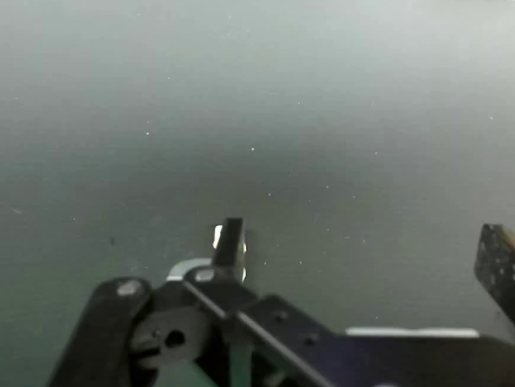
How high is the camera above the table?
49.2 centimeters
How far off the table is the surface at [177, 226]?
0.0 centimeters
